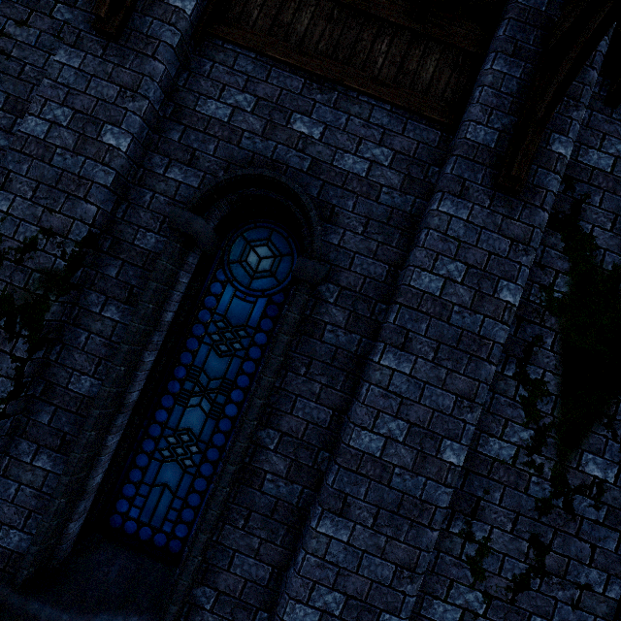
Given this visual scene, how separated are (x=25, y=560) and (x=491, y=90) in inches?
228

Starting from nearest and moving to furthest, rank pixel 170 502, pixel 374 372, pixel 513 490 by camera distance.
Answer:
pixel 374 372
pixel 513 490
pixel 170 502

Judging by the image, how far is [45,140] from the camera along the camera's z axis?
2842mm

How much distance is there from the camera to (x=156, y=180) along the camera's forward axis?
10.2 ft

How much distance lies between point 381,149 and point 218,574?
4350mm

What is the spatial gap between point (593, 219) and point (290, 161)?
311cm

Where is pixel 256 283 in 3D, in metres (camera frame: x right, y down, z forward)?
(-0.61, -0.30, 3.49)

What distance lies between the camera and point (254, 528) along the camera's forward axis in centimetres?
286

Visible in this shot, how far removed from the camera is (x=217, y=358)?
11.2 ft

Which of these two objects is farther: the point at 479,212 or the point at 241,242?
the point at 241,242

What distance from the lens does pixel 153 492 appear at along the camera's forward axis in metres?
3.30

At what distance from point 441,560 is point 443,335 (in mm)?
2088

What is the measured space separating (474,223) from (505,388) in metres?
1.60

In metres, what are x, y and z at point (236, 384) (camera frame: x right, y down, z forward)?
(-0.81, 0.81, 3.40)

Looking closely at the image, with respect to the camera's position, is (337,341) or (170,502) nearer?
(337,341)

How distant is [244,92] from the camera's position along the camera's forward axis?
10.5ft

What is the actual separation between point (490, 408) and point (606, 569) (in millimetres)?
1770

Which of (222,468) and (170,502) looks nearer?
(222,468)

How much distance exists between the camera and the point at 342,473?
2.63m

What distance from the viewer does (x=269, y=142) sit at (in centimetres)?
316

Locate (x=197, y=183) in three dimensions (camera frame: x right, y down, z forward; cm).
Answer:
(-113, -127, 312)

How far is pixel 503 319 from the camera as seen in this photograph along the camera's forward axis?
275 cm

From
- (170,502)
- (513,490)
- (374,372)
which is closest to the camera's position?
(374,372)
